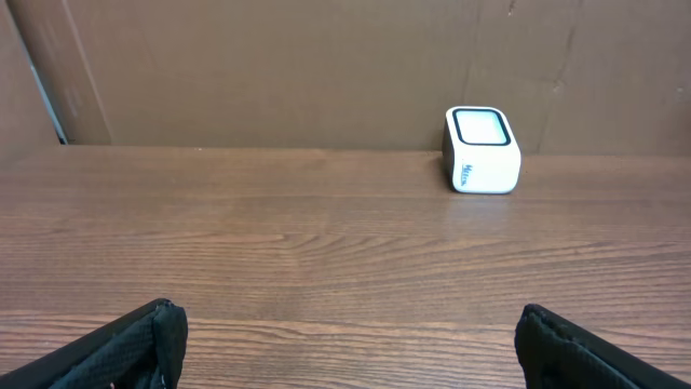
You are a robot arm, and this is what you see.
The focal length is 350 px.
Which of the two, the spot at (x=543, y=196) or the spot at (x=130, y=277), is further from the camera?
A) the spot at (x=130, y=277)
B) the spot at (x=543, y=196)
-> B)
I need to know if the spot at (x=34, y=186) is closer than 200 mm to the camera.
A) Yes
B) No
-> B)
The spot at (x=665, y=202) is how far from the spot at (x=543, y=196)?
A) 75 mm
B) 34 mm
C) 163 mm
-> C)
Estimate how far from the lens the spot at (x=482, y=329) is.
A) 171 mm
B) 57 mm
C) 98 mm
D) 297 mm
-> D)
Please determine whether the spot at (x=665, y=202) is closer to the camera than the spot at (x=534, y=249).
A) Yes
B) No
-> B)
Can you measure the spot at (x=34, y=186) to the spot at (x=482, y=329)?
A) 437 mm
B) 623 mm
-> B)
Measure how far the spot at (x=130, y=277) and the spot at (x=534, y=249) are from each other.
A) 430 mm
B) 94 mm
C) 201 mm
D) 921 mm
-> A)
